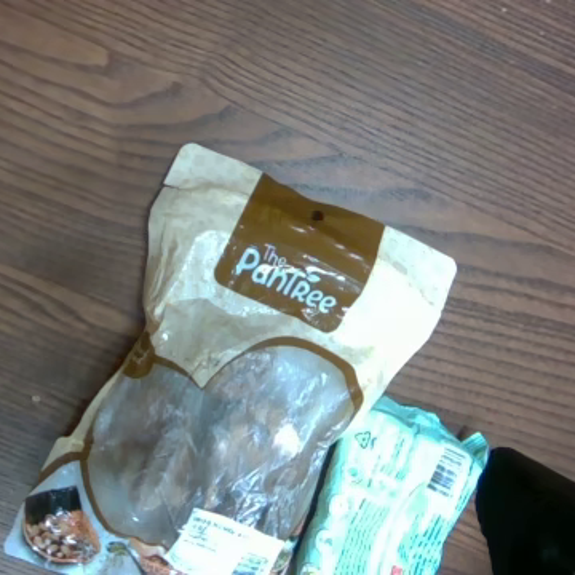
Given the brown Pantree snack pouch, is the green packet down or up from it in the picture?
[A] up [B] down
[B]
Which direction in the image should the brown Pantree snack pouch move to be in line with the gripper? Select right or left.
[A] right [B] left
[B]
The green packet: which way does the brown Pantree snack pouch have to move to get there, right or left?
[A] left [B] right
[B]
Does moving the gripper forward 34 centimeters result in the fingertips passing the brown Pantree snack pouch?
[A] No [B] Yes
[B]
